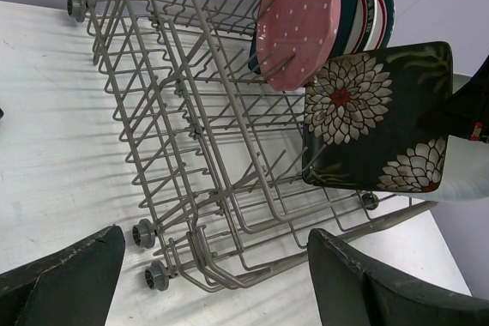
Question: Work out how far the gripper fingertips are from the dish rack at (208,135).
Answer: approx. 136 mm

